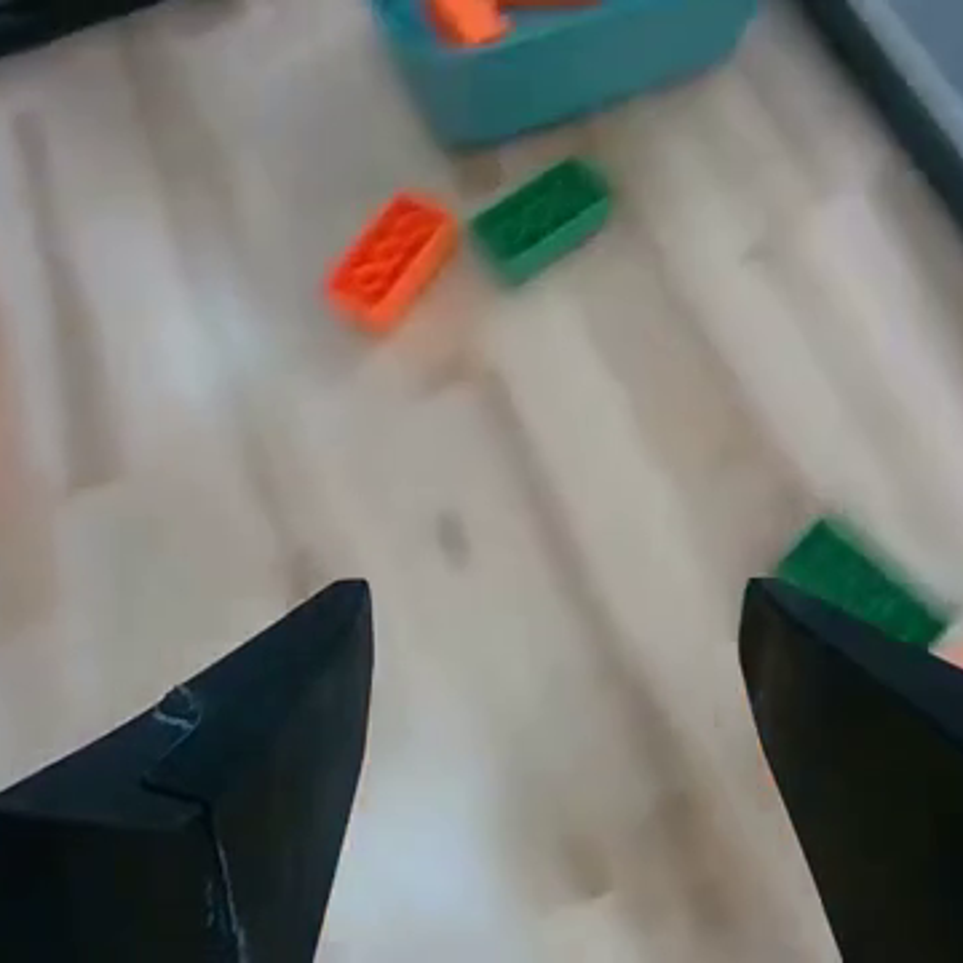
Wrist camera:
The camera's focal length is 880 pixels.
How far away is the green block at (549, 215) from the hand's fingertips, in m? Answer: 0.333 metres.
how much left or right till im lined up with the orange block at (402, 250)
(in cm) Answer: Left 5.5 centimetres.
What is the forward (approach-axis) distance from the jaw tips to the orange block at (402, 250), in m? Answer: 0.324 metres.
